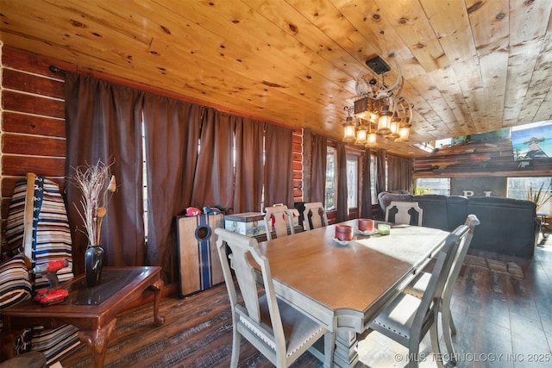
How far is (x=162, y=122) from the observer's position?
2166 millimetres

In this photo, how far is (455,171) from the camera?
6801mm

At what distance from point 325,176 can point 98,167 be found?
3.47 meters

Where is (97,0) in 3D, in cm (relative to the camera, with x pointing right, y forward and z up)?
(-97, 109, 100)

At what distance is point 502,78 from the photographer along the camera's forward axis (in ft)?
6.35

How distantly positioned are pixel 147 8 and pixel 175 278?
240 centimetres

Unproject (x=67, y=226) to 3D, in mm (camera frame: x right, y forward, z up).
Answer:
(-1672, 1612, -339)

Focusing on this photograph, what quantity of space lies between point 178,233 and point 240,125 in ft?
5.28

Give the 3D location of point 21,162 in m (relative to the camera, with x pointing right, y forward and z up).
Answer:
(-1.95, 1.54, 0.17)

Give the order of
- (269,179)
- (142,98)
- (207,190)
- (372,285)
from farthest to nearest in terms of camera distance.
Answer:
(269,179) > (207,190) > (142,98) > (372,285)

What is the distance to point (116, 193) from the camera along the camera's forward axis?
194 cm

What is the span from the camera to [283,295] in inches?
40.9

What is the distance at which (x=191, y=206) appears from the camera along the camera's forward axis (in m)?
2.42

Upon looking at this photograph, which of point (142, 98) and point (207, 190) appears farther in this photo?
point (207, 190)

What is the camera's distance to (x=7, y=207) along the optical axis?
4.89 feet

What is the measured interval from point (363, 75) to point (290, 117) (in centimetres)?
143

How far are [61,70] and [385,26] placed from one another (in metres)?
2.51

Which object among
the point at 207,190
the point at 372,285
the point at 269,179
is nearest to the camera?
the point at 372,285

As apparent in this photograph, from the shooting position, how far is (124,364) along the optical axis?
1398mm

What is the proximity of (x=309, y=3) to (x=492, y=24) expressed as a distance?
1.19 m

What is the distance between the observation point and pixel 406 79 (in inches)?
77.0

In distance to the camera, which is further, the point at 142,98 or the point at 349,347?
the point at 142,98

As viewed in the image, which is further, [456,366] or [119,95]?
[119,95]
